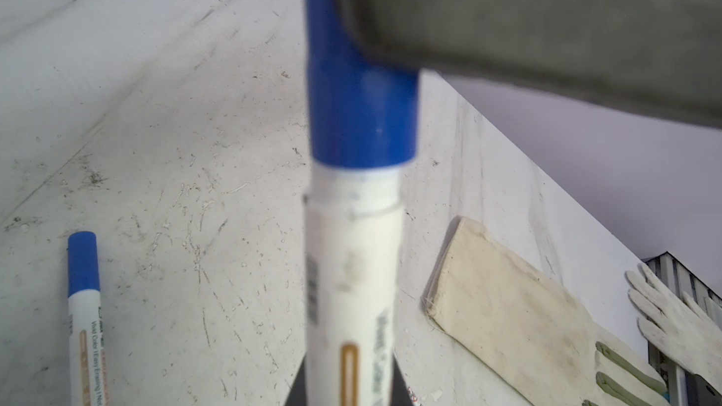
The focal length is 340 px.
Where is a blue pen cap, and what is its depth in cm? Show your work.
Location: (83, 249)
Endpoints: (83, 231), (84, 289)
Size in pixels = √((84 - 83)² + (289 - 231)²) = 58 px
Real size ≈ 3.2 cm
Distance from the camera = focal length × real size / size in pixels = 340 × 3.2 / 58 = 18.8 cm
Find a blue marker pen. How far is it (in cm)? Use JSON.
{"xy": [86, 350], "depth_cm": 16.5}
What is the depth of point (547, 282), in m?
0.345
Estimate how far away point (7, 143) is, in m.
0.214
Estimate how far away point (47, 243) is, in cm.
19.3
